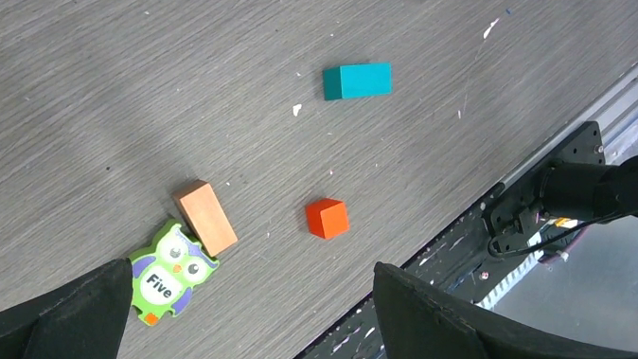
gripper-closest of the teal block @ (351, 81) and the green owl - The green owl
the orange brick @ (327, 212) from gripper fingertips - 195 millimeters
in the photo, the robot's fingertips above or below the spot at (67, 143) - Below
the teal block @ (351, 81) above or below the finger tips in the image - Above
